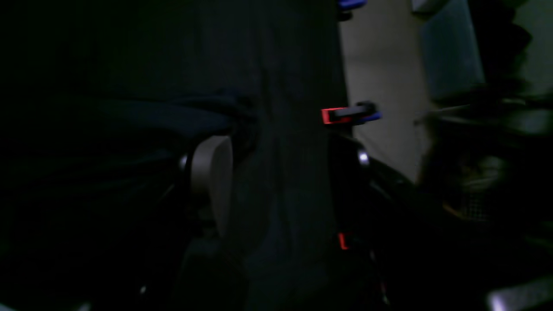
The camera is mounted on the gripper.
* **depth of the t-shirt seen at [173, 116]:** 364 millimeters
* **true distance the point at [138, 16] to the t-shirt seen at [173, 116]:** 162 millimeters
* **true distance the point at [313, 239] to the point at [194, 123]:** 282 millimeters
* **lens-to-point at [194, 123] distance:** 373 millimeters
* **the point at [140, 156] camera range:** 327 millimeters
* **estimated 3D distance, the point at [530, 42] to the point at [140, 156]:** 1888 millimeters
